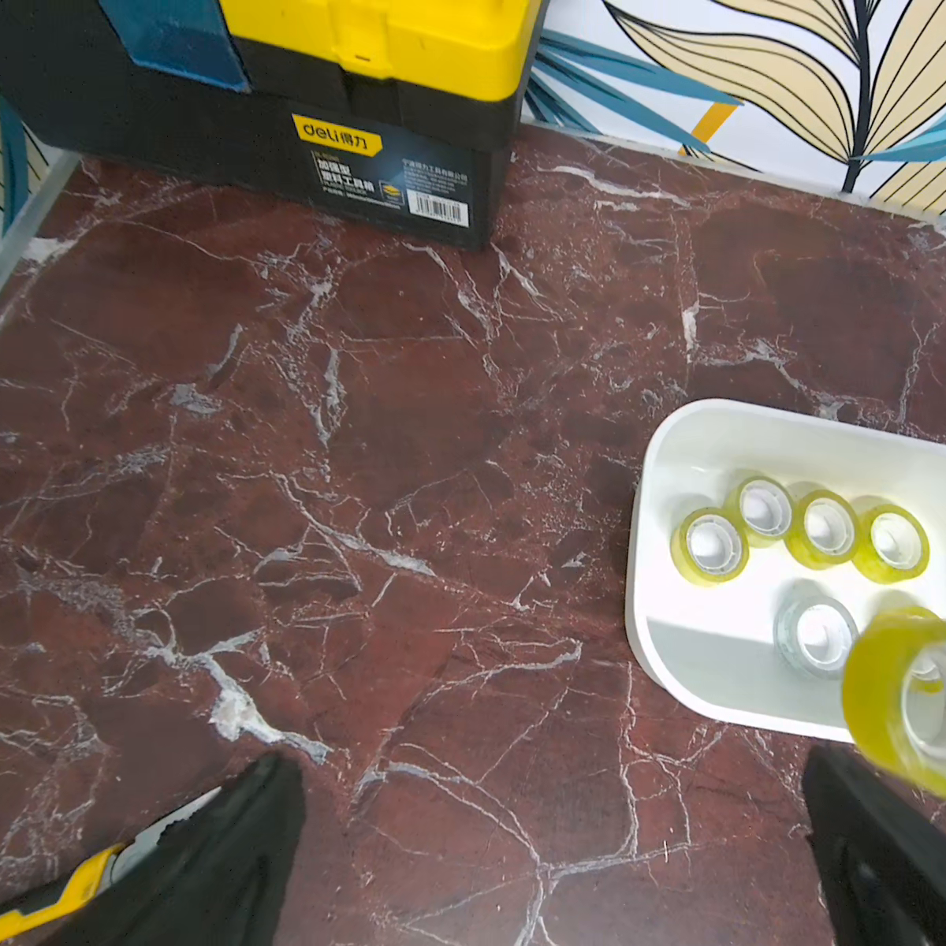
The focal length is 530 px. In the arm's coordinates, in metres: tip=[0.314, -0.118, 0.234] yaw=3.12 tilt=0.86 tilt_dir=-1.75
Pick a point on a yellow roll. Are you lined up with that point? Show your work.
Yellow roll: at (891, 556)
Where the gripper would land if lowered vertically: (480, 718)
Error right in the image ≈ 0.269 m
Error up in the image ≈ 0.092 m
Image right, in the arm's axes = (cos(yaw), sin(yaw)) = (cos(3.12), sin(3.12)) = (-1.000, 0.022)
Image up, in the arm's axes = (-sin(yaw), cos(yaw)) = (-0.022, -1.000)
Move = error right * image right + error up * image up = 0.269 * (-1.000, 0.022) + 0.092 * (-0.022, -1.000) = (-0.271, -0.086) m
Goal = tip + move = (0.314, -0.118) + (-0.271, -0.086) = (0.043, -0.204) m
Length of the move = sqrt((-0.271)^2 + (-0.086)^2) = 0.284 m
Lined up (within 0.02 m)? 0.284 >= 0.02, so no
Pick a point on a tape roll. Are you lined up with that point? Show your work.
Tape roll: at (923, 734)
Where the gripper would land if lowered vertically: (480, 718)
Error right in the image ≈ 0.123 m
Error up in the image ≈ 0.002 m
Image right, in the arm's axes = (cos(yaw), sin(yaw)) = (cos(3.12), sin(3.12)) = (-1.000, 0.022)
Image up, in the arm's axes = (-sin(yaw), cos(yaw)) = (-0.022, -1.000)
Move = error right * image right + error up * image up = 0.123 * (-1.000, 0.022) + 0.002 * (-0.022, -1.000) = (-0.123, 0.001) m
Goal = tip + move = (0.314, -0.118) + (-0.123, 0.001) = (0.191, -0.117) m
Length of the move = sqrt((-0.123)^2 + 0.001^2) = 0.123 m
Lined up (within 0.02 m)? 0.123 >= 0.02, so no
